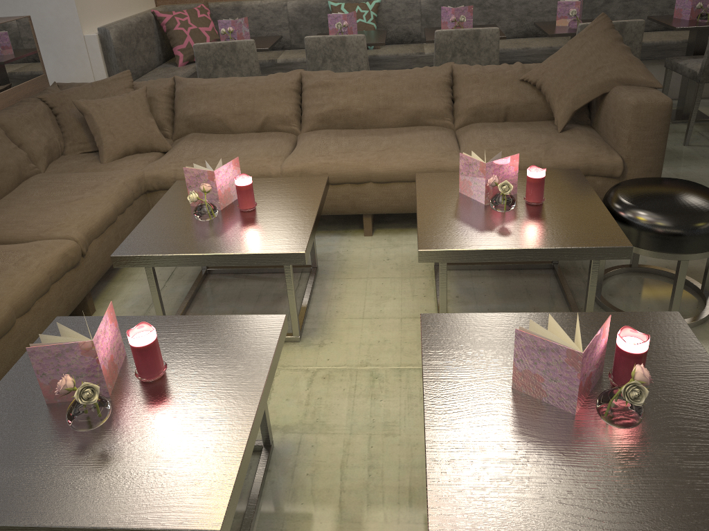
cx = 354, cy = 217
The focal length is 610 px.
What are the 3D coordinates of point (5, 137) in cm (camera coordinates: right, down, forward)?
(-157, -36, 275)

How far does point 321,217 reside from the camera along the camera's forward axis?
3157mm

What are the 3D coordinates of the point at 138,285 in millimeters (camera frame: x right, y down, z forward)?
(-936, 295, 2657)

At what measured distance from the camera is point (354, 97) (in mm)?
3089

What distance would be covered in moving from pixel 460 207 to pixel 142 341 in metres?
1.22

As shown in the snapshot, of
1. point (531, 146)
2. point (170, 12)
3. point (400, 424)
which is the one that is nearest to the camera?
point (400, 424)

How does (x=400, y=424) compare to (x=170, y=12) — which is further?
(x=170, y=12)

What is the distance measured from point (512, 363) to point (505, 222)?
2.41 feet

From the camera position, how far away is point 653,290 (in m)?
2.38

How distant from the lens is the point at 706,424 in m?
1.22

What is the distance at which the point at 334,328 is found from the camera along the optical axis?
2.28 meters

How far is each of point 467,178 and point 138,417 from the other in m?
1.40

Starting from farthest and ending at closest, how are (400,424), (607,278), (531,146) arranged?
(531,146) → (607,278) → (400,424)

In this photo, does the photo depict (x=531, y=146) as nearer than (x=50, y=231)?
No

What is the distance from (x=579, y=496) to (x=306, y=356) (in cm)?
120

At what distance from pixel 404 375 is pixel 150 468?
0.99 metres

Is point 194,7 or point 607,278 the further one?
point 194,7

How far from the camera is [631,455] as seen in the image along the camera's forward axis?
3.81 feet

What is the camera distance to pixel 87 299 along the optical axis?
2.43 m

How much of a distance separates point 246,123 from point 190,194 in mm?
1067

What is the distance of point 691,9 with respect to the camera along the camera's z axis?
3.95 metres

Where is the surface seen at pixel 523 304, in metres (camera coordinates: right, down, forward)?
(0.65, 0.33, 2.34)

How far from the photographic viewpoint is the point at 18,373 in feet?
4.92
